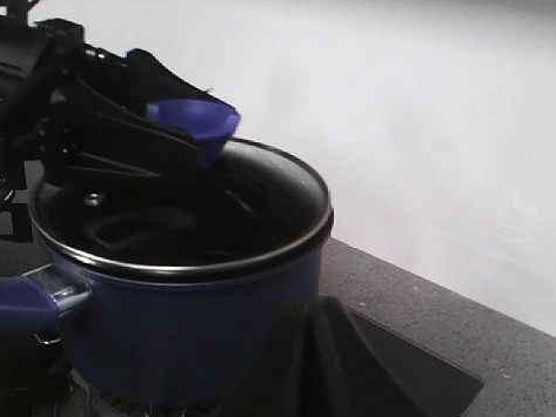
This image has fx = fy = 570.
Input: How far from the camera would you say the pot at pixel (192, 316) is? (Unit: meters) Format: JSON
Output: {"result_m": 0.279}
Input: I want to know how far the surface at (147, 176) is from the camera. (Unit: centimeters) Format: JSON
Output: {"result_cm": 31.9}
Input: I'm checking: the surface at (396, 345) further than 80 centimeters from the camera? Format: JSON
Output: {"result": false}
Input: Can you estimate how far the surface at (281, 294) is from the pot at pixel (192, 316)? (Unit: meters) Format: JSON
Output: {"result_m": 0.048}
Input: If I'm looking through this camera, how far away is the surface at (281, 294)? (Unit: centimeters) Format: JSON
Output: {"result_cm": 30.0}
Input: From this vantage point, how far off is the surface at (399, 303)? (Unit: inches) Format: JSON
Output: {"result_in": 20.9}
